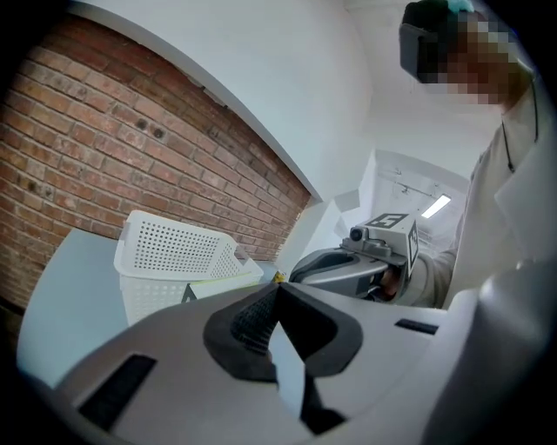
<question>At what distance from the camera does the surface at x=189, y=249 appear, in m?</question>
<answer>Its depth is about 0.415 m.</answer>
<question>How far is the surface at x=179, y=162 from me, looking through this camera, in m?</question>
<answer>That's 0.407 m.</answer>
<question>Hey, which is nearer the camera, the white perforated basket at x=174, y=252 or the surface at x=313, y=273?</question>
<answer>The surface at x=313, y=273 is closer.</answer>
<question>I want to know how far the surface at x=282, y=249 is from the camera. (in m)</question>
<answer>1.158 m from the camera.</answer>
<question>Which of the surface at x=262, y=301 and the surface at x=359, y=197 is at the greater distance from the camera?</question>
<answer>The surface at x=359, y=197 is farther.</answer>
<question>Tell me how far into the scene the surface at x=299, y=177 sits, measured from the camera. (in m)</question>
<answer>It's 0.816 m away.</answer>
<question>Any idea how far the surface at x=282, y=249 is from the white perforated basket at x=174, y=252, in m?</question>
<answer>Around 0.885 m.</answer>
